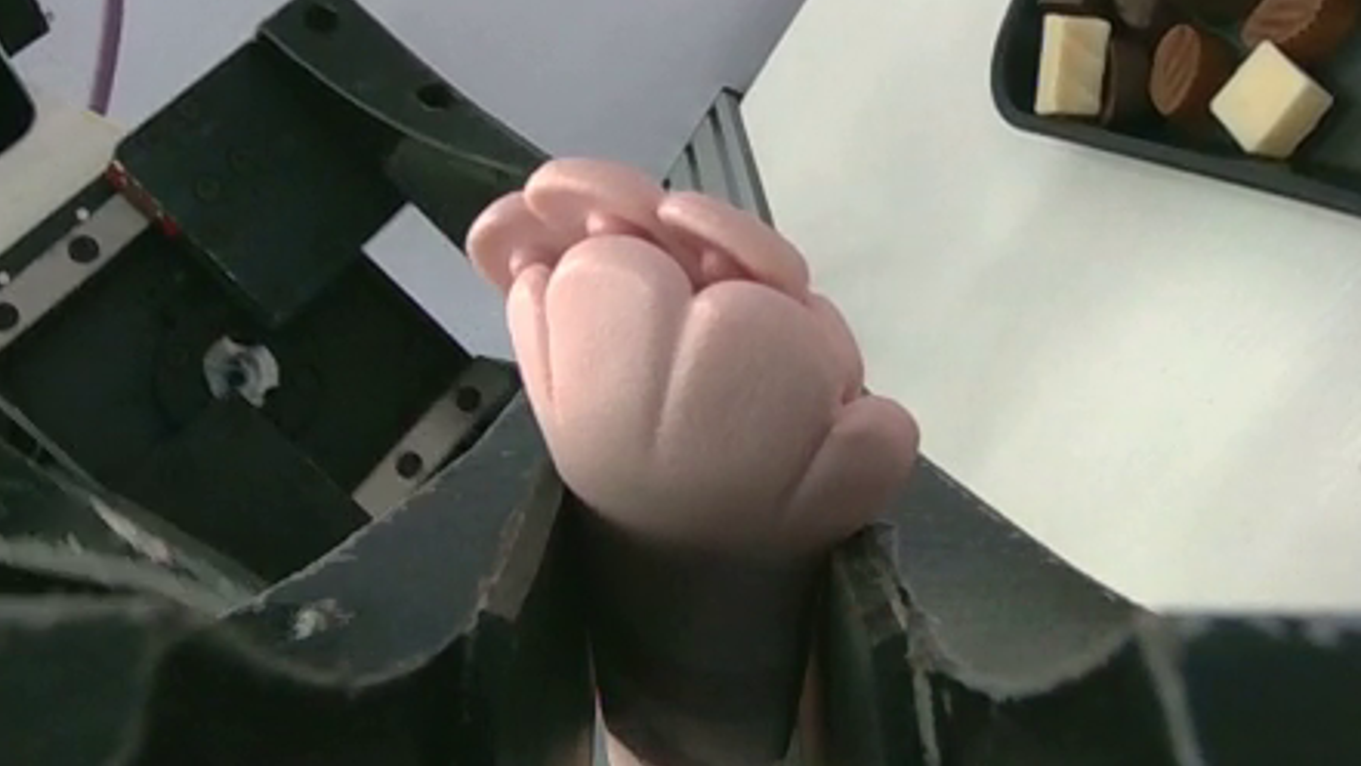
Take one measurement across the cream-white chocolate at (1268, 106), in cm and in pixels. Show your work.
Real size ≈ 2.8 cm
Endpoints: (1237, 143), (1301, 68)
Size in pixels = sqrt((1301 - 1237)^2 + (143 - 68)^2) = 99 px
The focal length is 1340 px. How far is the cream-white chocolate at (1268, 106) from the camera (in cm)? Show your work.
Depth = focal length * real size / size in pixels = 1340 * 2.8 / 99 = 37.9 cm
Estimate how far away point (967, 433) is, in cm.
49.7
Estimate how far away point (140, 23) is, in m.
0.756
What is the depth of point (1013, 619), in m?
0.073
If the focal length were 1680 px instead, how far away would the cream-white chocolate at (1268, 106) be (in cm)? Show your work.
Depth = focal length * real size / size in pixels = 1680 * 2.8 / 99 = 47.5 cm
